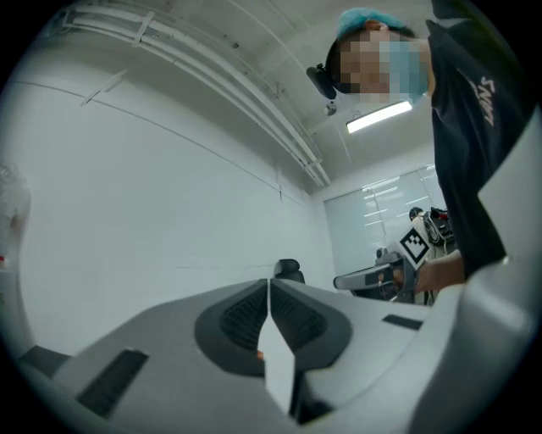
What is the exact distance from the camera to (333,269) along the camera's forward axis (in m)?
2.343

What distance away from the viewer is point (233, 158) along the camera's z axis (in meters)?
1.340

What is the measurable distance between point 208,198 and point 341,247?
252.1cm

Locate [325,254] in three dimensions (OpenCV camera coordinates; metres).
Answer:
(1.189, 0.792, 2.518)

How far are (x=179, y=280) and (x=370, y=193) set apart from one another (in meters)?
3.178

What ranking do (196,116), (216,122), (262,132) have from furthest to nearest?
(262,132)
(216,122)
(196,116)

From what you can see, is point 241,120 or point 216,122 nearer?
point 216,122

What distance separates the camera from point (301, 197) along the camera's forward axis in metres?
2.544

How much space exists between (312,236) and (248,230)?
5.375 feet

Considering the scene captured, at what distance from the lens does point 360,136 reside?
2.317 metres

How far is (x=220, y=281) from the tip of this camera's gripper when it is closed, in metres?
0.959

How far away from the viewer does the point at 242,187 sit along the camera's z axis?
1.338 m

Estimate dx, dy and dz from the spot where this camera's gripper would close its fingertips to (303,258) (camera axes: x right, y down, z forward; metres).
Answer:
(0.540, 0.602, 1.850)

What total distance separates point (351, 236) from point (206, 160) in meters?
2.705

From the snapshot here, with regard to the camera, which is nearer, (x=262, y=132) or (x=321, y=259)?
(x=262, y=132)

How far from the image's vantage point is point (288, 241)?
1.749m

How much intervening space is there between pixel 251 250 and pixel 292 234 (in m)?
0.862

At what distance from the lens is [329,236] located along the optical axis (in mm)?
2566

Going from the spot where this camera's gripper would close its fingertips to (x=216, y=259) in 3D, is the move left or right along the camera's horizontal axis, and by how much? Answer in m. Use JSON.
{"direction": "left", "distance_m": 0.413}

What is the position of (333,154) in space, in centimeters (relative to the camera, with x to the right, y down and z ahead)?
(162.3, -159.9, 286.0)

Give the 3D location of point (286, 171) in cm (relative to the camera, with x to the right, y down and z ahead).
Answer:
(33.0, -88.0, 235.5)

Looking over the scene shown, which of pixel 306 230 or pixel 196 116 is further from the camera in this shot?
pixel 306 230

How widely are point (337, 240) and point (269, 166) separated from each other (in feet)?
6.477

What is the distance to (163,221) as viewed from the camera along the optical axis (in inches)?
26.79

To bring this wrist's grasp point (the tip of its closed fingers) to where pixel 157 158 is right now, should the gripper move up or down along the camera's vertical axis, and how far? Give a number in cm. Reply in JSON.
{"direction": "up", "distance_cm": 48.9}

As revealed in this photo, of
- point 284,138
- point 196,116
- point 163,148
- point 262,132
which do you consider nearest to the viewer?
point 163,148

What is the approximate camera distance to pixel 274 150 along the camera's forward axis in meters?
2.239
